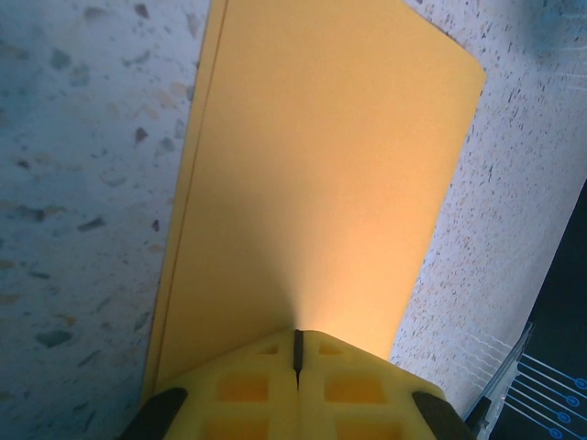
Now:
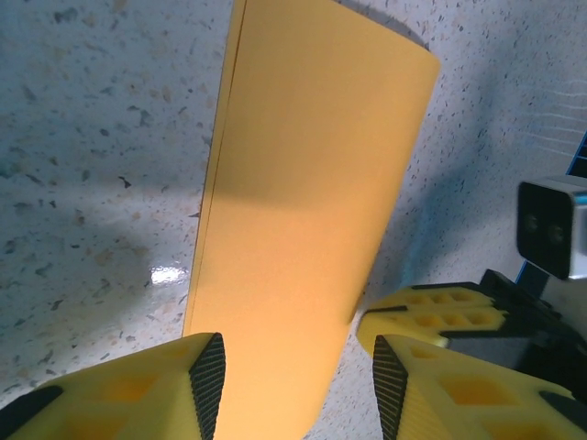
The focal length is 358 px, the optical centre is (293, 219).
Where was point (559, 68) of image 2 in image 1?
out of view
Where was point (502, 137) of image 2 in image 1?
[540, 95]
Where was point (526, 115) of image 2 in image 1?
[570, 57]
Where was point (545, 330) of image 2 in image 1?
out of view
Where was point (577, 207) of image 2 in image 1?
out of view
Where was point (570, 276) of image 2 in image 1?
out of view
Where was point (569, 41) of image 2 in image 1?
out of view
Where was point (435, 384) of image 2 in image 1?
on the gripper
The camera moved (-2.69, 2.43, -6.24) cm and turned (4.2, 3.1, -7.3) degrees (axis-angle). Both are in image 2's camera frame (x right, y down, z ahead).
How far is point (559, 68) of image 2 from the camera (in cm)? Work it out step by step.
Match in image 1: out of view, so can't triangulate
Estimated depth ~ 28.6 cm
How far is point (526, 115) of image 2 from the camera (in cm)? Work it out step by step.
Match in image 1: (570, 57)
Lens distortion: small
Corrected for the turn = (570, 57) rotated by (-4.2, -3.1, 7.3) degrees = (549, 126)
Disparity in x = 549 - 526 = 23 px
Pixels from centre = 549 - 293 = 256 px
Depth = (focal length * move right - pixels from centre * move ahead) / disparity = (358 * (-2.69) - 256 * (-6.24)) / 23 = (-963.02 - (-1597.44)) / 23 = 634.42 / 23 = 27.6 cm
